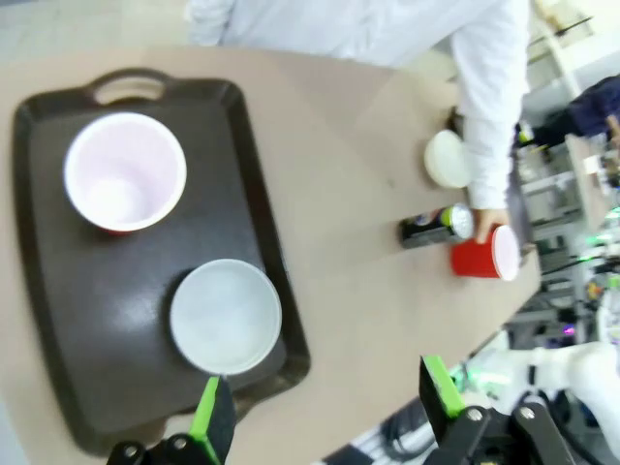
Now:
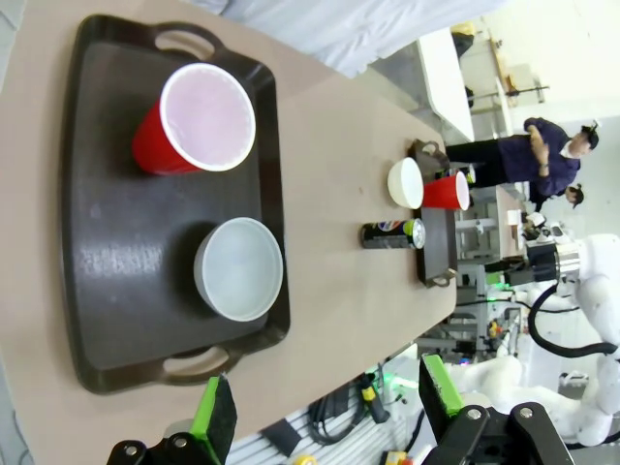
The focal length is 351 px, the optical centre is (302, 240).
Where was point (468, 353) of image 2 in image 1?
[570, 321]
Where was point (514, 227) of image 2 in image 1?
[594, 175]
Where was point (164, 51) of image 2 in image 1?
[108, 105]
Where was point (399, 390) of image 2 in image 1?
[488, 388]
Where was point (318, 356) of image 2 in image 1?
[363, 382]
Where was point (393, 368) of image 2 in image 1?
[480, 363]
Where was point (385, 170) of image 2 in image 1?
[419, 151]
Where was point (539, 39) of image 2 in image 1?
out of view
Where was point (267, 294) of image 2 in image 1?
[267, 335]
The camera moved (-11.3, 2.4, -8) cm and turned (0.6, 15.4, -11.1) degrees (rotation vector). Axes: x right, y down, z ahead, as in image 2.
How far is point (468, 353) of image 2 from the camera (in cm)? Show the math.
In image 1: (570, 321)
Lens distortion: too large to triangulate
Depth by eye ≈ 286.9 cm
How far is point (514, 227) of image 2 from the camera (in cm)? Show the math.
In image 1: (594, 175)
Lens distortion: too large to triangulate
Depth by eye ≈ 265.3 cm
